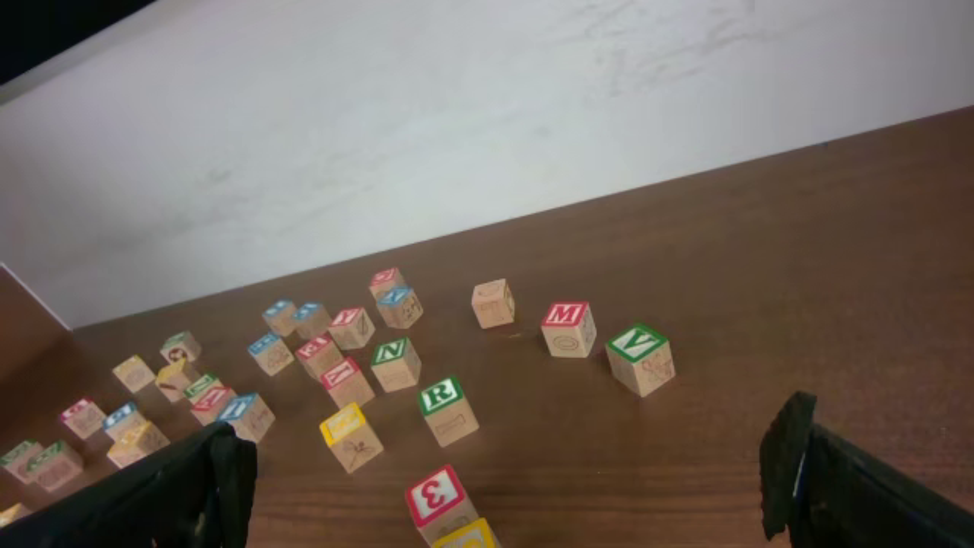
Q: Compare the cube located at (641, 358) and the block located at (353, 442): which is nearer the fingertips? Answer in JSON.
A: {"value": "cube"}
